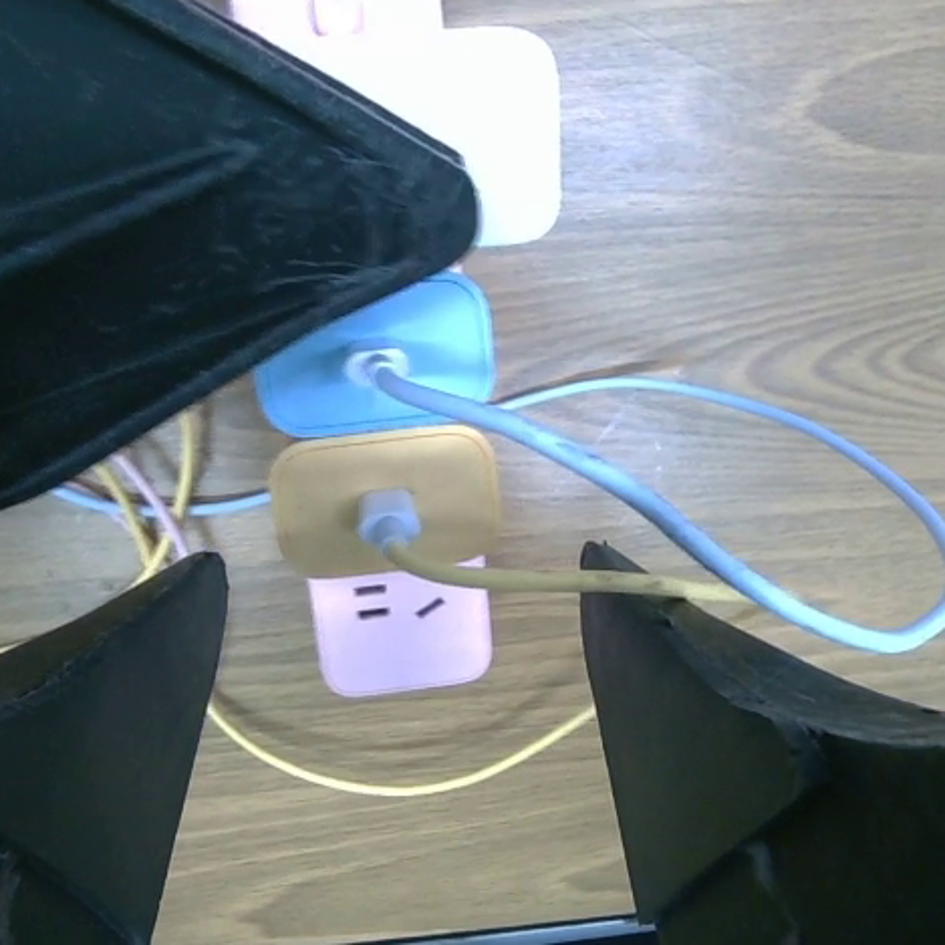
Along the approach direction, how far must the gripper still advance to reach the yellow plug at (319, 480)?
Roughly 1.0 cm ahead of the tips.

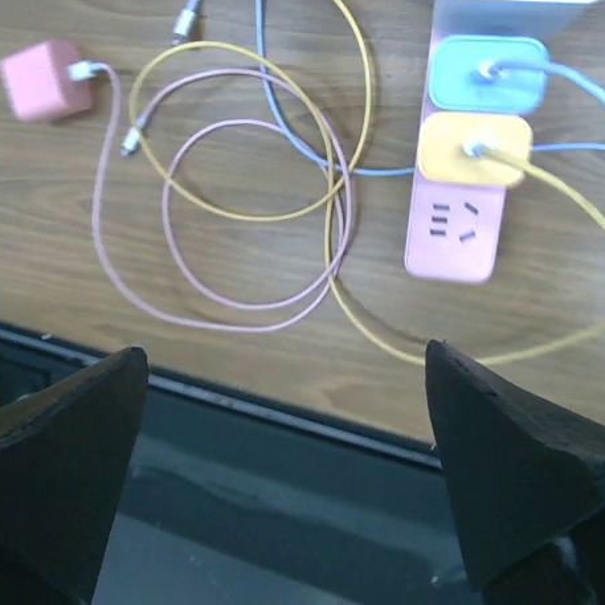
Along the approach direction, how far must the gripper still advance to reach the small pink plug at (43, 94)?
Roughly 21.9 cm ahead of the tips.

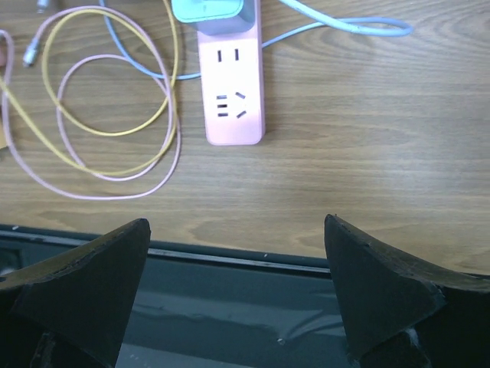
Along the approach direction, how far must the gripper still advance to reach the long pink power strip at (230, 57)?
Roughly 12.7 cm ahead of the tips.

